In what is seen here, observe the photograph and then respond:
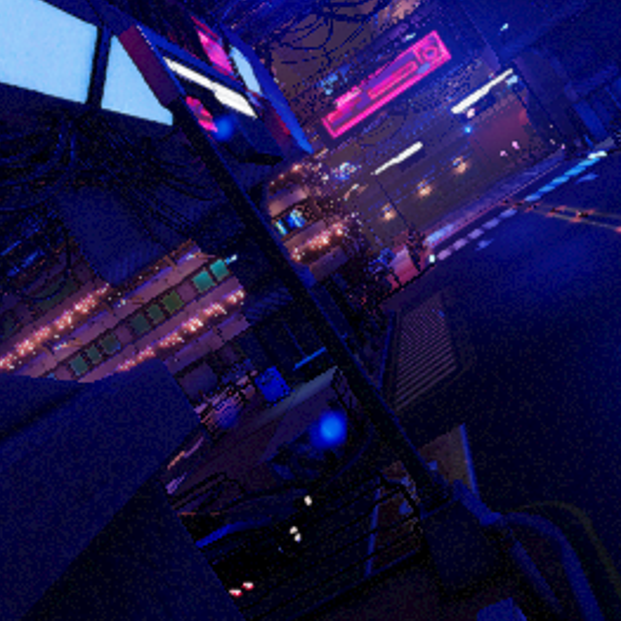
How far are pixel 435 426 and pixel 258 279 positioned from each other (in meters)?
16.2

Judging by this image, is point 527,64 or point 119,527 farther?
point 527,64

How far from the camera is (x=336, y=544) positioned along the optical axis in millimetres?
12538

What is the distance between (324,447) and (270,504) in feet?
11.8

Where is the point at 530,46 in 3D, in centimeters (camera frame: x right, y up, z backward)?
(1333, 1636, -4604)

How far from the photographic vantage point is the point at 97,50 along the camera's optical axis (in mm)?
12993

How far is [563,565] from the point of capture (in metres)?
7.82

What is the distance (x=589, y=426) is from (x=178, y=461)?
911 inches

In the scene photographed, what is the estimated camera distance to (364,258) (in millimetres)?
60744

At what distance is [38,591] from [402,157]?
6581 cm

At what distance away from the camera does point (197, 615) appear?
365 centimetres

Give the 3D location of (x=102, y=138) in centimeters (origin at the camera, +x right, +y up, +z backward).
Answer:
(-409, 340, -1433)

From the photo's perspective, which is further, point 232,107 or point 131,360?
point 131,360

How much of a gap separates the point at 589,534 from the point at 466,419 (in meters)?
5.93

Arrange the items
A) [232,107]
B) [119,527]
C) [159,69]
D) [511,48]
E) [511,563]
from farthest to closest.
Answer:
[511,48] → [232,107] → [159,69] → [511,563] → [119,527]

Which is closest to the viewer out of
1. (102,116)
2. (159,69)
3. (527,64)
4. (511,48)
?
(159,69)

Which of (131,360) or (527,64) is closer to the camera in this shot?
(131,360)

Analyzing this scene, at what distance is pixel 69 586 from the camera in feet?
9.74

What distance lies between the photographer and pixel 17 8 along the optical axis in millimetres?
10348

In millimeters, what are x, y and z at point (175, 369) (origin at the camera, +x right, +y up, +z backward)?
(-8453, -3480, -46695)

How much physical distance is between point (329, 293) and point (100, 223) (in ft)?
32.9

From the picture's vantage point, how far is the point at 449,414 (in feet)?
49.9

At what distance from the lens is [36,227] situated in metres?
32.4
